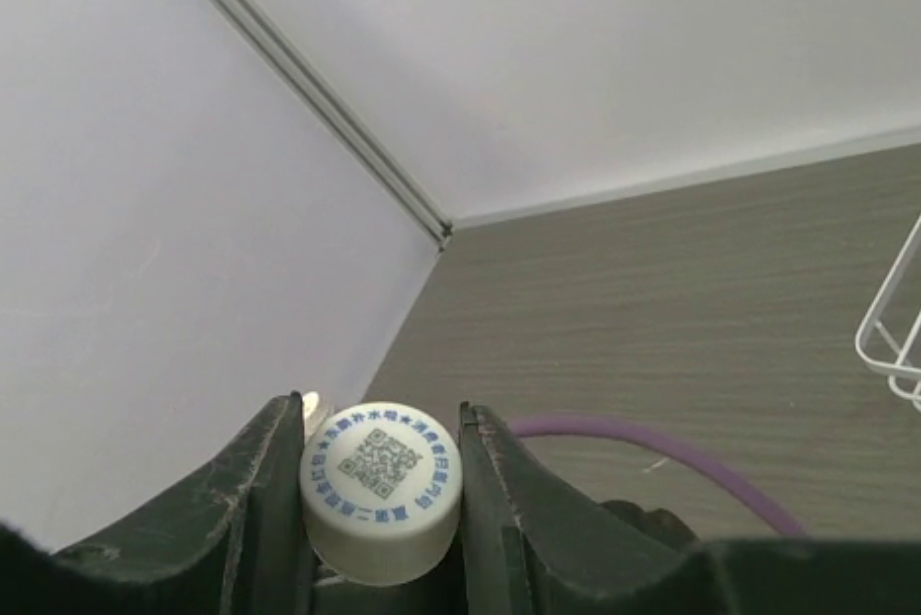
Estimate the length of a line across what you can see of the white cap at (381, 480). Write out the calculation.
Physical size ≈ 3.1 cm
Endpoints: (381, 404), (381, 584)
Size in pixels = 584 - 404 = 180 px
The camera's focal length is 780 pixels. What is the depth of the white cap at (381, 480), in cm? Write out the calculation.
Distance = focal length · physical size / size in pixels = 780 · 3.1 / 180 = 13.4 cm
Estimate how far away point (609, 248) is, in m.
0.830
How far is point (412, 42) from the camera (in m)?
0.877
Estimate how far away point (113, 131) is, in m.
0.847
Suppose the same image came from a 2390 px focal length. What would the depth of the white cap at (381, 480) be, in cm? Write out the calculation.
Distance = focal length · physical size / size in pixels = 2390 · 3.1 / 180 = 41.2 cm
